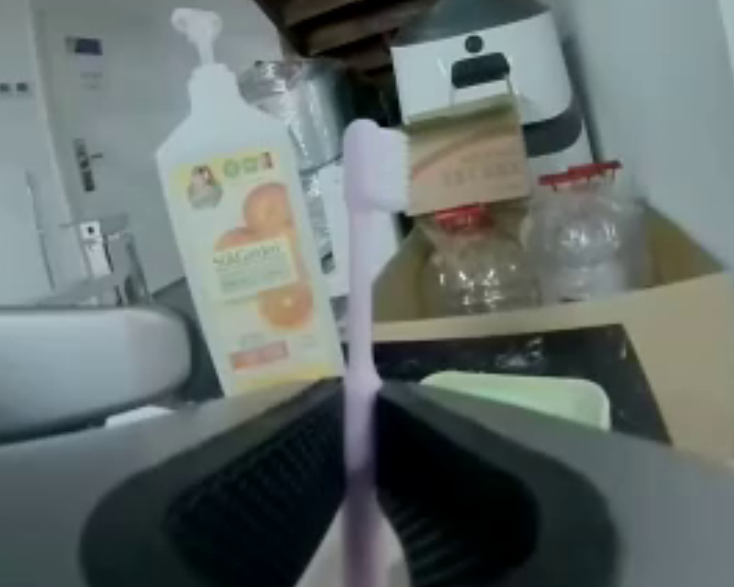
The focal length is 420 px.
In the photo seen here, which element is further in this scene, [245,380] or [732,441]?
[732,441]

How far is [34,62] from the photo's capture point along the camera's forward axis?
177.0 centimetres

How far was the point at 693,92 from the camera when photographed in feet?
1.44

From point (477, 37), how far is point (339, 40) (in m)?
1.43

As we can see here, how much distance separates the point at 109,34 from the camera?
2.19 metres

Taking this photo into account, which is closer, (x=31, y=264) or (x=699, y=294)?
(x=699, y=294)

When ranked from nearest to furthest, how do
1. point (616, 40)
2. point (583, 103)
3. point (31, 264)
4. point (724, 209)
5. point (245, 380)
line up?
1. point (245, 380)
2. point (724, 209)
3. point (616, 40)
4. point (583, 103)
5. point (31, 264)

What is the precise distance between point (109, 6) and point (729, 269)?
3374 mm

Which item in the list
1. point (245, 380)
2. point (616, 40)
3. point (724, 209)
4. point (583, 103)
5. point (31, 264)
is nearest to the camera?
point (245, 380)

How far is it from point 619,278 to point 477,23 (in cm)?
73.5

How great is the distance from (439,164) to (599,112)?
0.55 meters

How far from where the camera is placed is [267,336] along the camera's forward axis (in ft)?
0.98

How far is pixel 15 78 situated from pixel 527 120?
100.70 inches

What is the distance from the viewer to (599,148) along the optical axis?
1.14 m

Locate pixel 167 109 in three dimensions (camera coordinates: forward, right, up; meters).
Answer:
(2.710, -1.496, 1.291)

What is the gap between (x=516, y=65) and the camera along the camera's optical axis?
0.94 meters

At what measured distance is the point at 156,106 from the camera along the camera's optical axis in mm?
2615

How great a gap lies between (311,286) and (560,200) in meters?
0.71

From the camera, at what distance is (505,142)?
2.817ft

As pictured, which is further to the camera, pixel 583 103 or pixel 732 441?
pixel 583 103

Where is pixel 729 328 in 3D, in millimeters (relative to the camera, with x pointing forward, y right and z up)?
(452, 464, -71)

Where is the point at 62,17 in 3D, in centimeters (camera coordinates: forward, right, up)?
(186.8, -192.3, 156.4)

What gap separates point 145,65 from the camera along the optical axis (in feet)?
8.16
